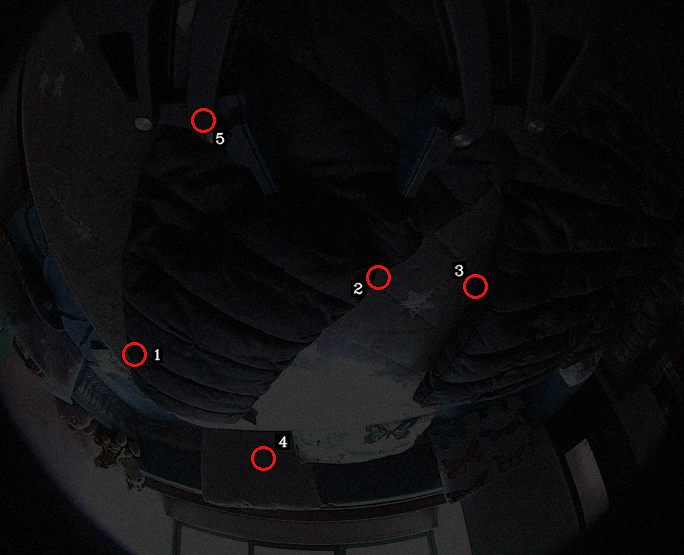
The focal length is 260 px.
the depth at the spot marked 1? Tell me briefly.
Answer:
I'd say 14.6 cm.
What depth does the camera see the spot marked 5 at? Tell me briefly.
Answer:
Roughly 6.2 cm.
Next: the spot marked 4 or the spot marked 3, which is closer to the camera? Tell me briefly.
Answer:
The spot marked 3, it seems.
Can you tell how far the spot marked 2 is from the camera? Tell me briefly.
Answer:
Close to 17.1 cm.
